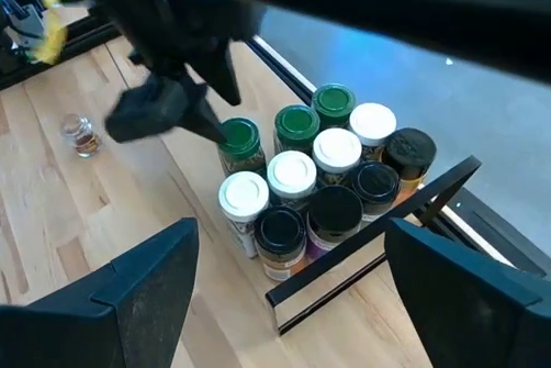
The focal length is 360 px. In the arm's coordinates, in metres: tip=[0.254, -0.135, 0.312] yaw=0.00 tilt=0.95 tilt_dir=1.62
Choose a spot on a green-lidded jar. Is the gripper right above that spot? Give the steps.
Green-lidded jar: pixel (295, 119)
Spot straight below the gripper: (291, 356)
Offset right in the image ≈ 0.013 m
Offset up in the image ≈ 0.194 m
Image right, in the arm's axes = (cos(yaw), sin(yaw)) = (cos(0.00), sin(0.00)) = (1.000, 0.000)
Image up, in the arm's axes = (-sin(yaw), cos(yaw)) = (0.000, 1.000)
Move = offset right · image right + offset up · image up = 0.013 · (1.000, 0.000) + 0.194 · (0.000, 1.000) = (0.013, 0.194) m
New position = tip + move = (0.254, -0.135) + (0.013, 0.194) = (0.267, 0.059) m
Distance to move = √(0.013² + 0.194²) = 0.194 m
Lined up (within 0.02 m)? 0.194 ≥ 0.02, so no
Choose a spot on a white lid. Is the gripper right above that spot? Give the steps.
White lid: pixel (245, 187)
Spot straight below the gripper: (291, 356)
Offset right in the image ≈ -0.035 m
Offset up in the image ≈ 0.118 m
Image right, in the arm's axes = (cos(yaw), sin(yaw)) = (cos(0.00), sin(0.00)) = (1.000, 0.000)
Image up, in the arm's axes = (-sin(yaw), cos(yaw)) = (0.000, 1.000)
Move = offset right · image right + offset up · image up = -0.035 · (1.000, 0.000) + 0.118 · (0.000, 1.000) = (-0.035, 0.118) m
New position = tip + move = (0.254, -0.135) + (-0.035, 0.118) = (0.219, -0.017) m
Distance to move = √((-0.035)² + 0.118²) = 0.123 m
Lined up (within 0.02 m)? 0.123 ≥ 0.02, so no
